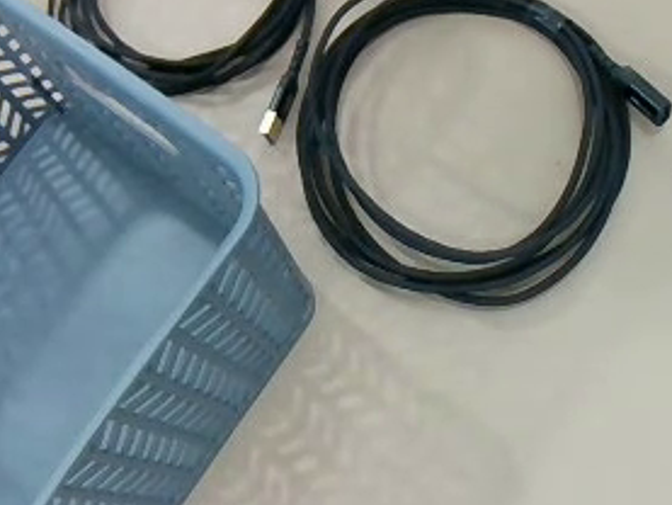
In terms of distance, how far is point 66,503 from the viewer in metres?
0.306

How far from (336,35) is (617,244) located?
18.8cm

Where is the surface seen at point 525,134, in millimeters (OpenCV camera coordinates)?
(92, -58, 422)

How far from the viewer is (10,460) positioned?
0.428 m

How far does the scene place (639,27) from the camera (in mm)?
427

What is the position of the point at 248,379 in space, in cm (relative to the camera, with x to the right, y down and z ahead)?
(-4.0, 5.7, 39.1)

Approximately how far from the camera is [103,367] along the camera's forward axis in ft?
1.422

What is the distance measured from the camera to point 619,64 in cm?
42.3

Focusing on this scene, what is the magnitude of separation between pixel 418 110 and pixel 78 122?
0.188 metres

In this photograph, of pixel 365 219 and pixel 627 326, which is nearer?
pixel 627 326

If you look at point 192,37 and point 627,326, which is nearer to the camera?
point 627,326

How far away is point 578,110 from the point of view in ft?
1.379

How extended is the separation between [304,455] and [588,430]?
13.0 centimetres

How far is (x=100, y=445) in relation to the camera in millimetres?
308

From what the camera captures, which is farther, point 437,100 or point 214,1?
point 214,1

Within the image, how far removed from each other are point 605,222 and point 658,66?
0.297 ft

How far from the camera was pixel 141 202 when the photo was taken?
456 millimetres

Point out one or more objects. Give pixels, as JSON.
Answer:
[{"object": "black cables", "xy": [459, 137]}]
